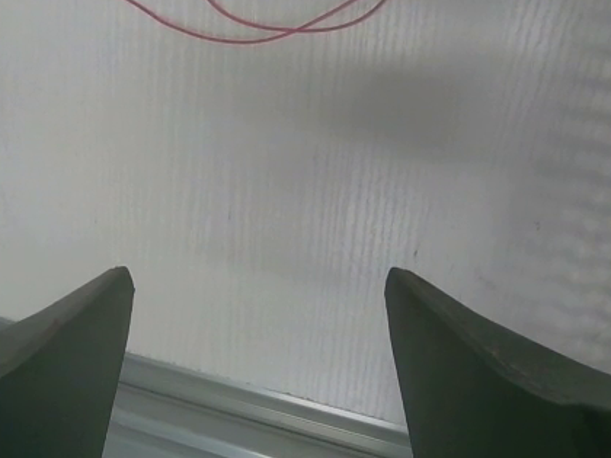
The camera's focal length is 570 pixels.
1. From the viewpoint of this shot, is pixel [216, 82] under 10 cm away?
no
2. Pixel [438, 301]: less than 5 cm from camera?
no
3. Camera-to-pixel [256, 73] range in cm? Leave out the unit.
23.2
